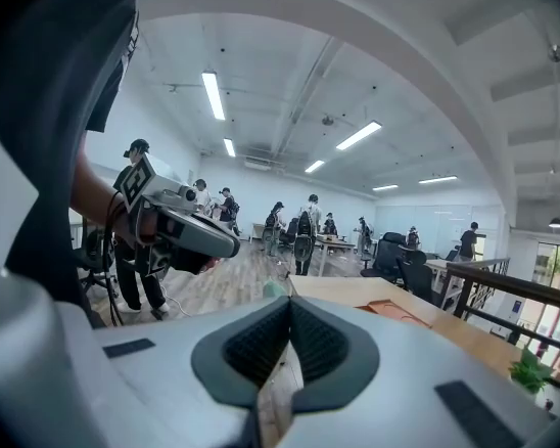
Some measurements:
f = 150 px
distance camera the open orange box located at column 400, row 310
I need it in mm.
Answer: roughly 509 mm
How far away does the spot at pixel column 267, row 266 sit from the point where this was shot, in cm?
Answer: roughly 334 cm
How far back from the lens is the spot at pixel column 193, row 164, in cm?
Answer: roughly 484 cm
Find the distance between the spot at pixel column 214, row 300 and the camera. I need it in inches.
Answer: roughly 70 in
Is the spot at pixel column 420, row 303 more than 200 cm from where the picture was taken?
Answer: no
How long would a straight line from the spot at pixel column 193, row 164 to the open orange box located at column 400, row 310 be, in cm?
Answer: roughly 611 cm
